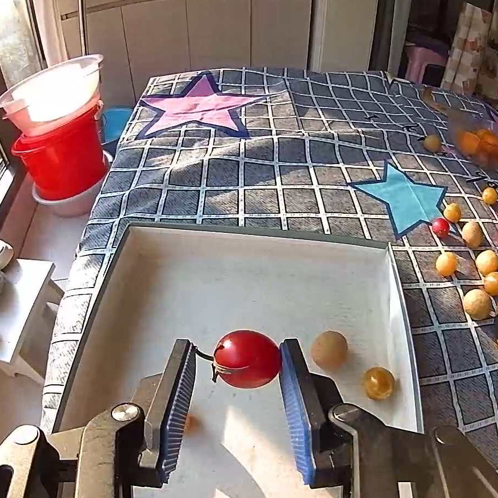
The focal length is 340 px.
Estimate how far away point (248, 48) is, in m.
1.361
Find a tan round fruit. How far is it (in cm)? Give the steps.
Location: (329, 351)
Opposite edges: (318, 366), (343, 334)
Apparent size = sqrt((343 - 318)^2 + (366 - 334)^2) = 41 px
Actual size ≈ 2.6 cm
Depth = focal length * actual size / apparent size = 340 * 2.6 / 41 = 21.6 cm
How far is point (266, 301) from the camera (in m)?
0.251
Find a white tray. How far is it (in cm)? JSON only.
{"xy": [343, 285], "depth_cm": 25.9}
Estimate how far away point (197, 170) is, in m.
0.349
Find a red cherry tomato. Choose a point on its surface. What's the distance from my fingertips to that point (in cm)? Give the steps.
Where the fingertips would meet: pixel (236, 349), depth ≈ 13.1 cm
Red cherry tomato: pixel (247, 360), depth ≈ 10.9 cm
Forward = object depth - fingertip depth = 10.9 - 13.1 = -2.2 cm
Right of the fingertips ≈ 0.4 cm
Down from the fingertips ≈ -0.2 cm
Distance = sqrt(forward^2 + right^2 + down^2) = sqrt((-2.2)^2 + 0.4^2 + (-0.2)^2) = 2.2 cm
